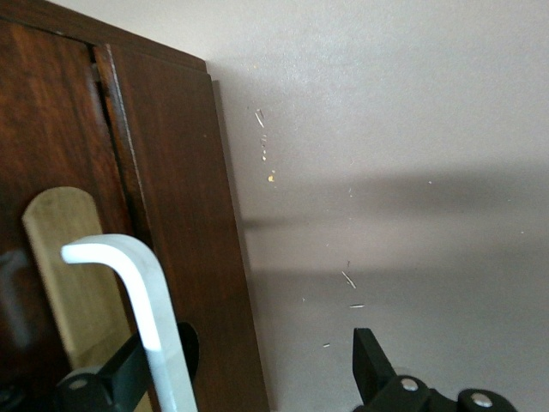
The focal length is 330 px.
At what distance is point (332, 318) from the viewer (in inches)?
11.05

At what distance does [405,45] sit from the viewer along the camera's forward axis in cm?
21.7

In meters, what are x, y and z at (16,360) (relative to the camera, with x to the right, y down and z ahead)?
(-0.089, 0.051, 0.112)

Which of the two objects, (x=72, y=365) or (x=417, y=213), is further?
(x=417, y=213)

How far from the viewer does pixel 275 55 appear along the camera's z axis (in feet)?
0.786

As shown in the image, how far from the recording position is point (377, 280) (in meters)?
0.262

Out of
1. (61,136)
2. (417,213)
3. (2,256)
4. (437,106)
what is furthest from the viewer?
(417,213)

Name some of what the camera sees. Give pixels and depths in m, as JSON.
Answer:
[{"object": "pale wooden plate", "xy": [63, 275], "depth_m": 0.126}, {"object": "white handle", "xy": [150, 317], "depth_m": 0.122}]

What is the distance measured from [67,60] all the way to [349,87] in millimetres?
169

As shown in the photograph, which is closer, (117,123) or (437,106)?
(117,123)

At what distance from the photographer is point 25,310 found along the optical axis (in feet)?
0.379

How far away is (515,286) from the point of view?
0.236 metres

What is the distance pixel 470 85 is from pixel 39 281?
254mm

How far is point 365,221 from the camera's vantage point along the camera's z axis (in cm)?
25.3

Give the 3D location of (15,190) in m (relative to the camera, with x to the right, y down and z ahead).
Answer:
(-0.090, -0.007, 0.114)

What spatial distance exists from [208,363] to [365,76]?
21.9 cm

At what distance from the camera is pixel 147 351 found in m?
0.127

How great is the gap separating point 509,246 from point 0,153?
0.286 m
